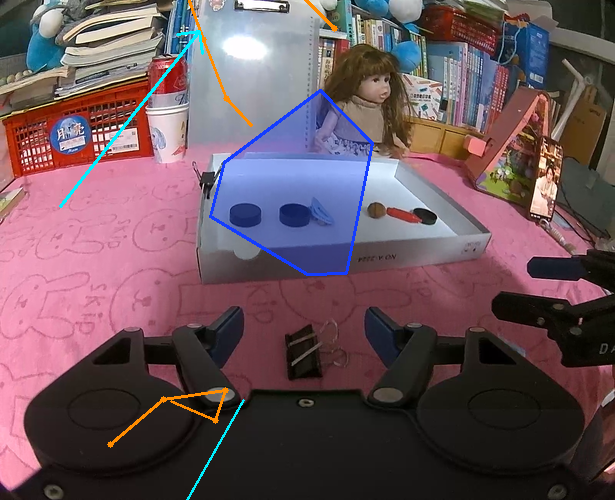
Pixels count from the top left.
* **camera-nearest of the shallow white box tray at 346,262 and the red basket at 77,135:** shallow white box tray
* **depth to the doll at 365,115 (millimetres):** 479
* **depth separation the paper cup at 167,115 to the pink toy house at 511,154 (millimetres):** 62
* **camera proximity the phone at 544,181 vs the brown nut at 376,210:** brown nut
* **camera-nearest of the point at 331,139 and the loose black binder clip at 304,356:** loose black binder clip at 304,356
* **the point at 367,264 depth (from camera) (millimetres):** 246
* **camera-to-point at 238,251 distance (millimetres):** 211
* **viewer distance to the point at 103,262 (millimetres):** 220
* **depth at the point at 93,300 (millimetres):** 183
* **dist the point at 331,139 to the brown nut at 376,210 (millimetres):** 240
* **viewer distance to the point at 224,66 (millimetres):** 413
